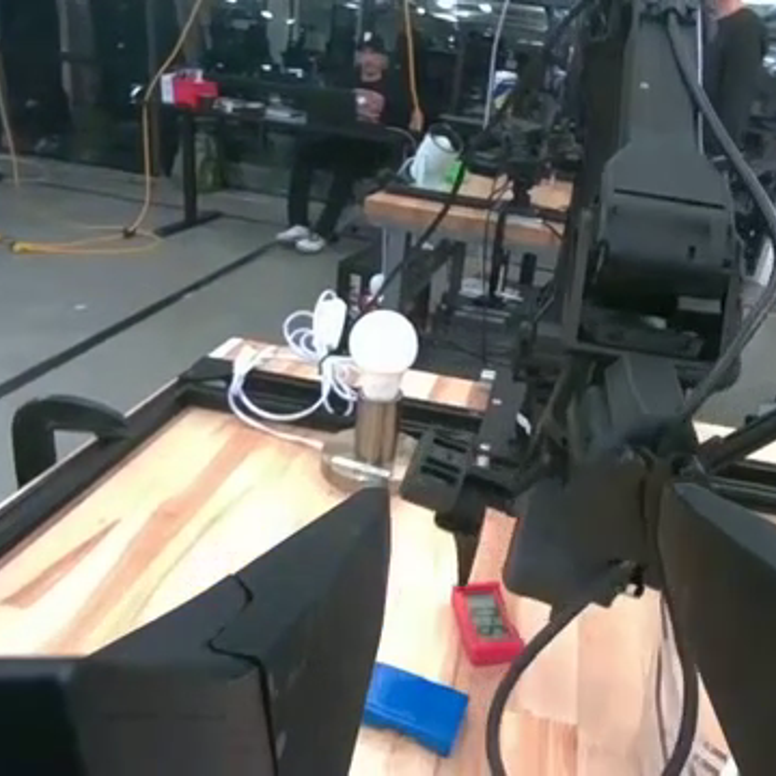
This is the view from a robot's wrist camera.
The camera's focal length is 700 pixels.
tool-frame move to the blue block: Left by 4.3 cm, then down by 25.1 cm, then forward by 21.8 cm.
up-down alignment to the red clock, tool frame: Down by 25.6 cm.
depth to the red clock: 45.7 cm.
